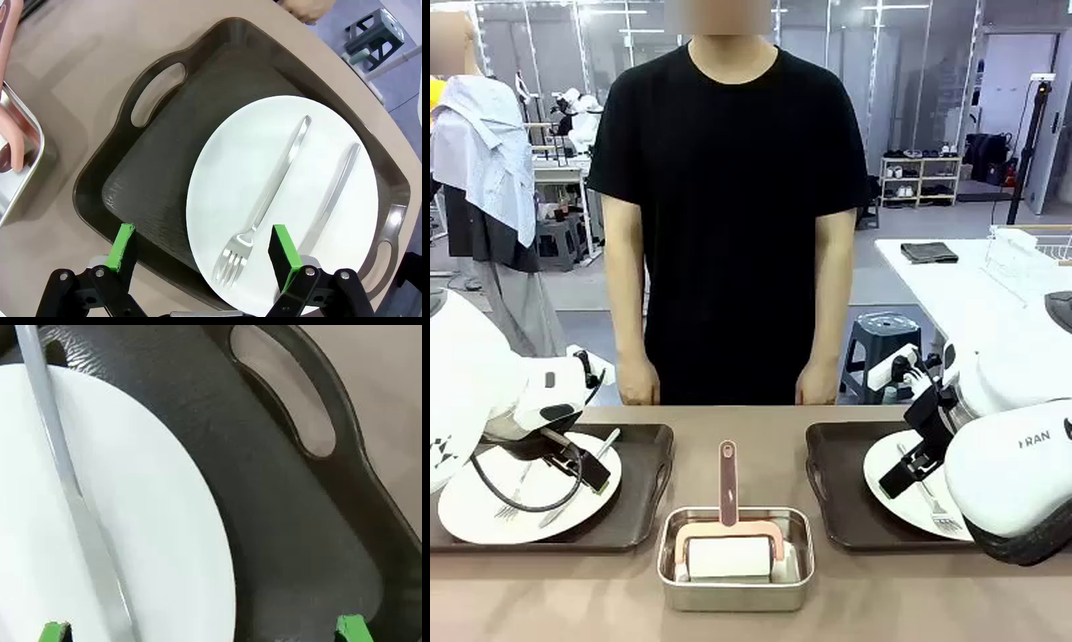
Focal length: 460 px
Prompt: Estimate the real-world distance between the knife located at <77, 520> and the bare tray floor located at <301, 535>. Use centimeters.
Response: 11.6 cm.

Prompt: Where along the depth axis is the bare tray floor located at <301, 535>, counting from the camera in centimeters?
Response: 23.7 cm.

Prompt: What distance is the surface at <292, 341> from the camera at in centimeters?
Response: 23.9 cm.

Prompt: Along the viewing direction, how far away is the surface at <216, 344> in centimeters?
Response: 25.6 cm.

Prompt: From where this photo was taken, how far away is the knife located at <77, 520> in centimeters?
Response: 23.2 cm.

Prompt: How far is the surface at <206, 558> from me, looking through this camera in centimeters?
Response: 21.8 cm.

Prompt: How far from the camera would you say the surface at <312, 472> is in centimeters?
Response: 24.1 cm.

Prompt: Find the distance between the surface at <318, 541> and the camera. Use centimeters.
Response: 23.6 cm.

